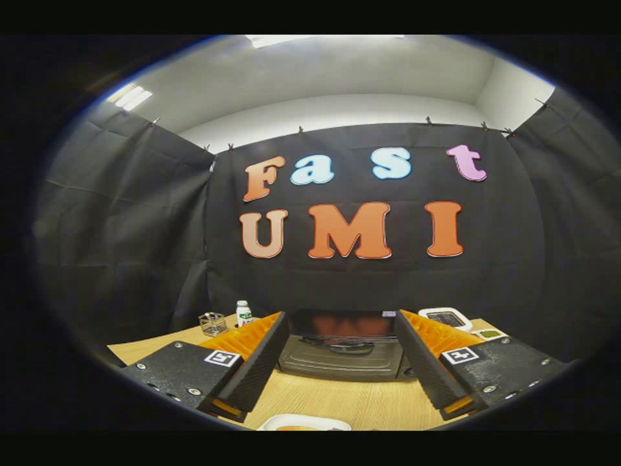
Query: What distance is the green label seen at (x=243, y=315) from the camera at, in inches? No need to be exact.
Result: About 29 in
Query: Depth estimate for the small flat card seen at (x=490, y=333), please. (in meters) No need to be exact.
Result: About 0.47 m
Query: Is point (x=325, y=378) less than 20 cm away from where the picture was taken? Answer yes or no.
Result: No
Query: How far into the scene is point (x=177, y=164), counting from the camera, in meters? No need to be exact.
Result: About 1.14 m
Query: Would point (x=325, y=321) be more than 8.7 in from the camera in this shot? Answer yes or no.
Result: Yes
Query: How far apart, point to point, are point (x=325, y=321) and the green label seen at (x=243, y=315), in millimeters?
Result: About 371 mm
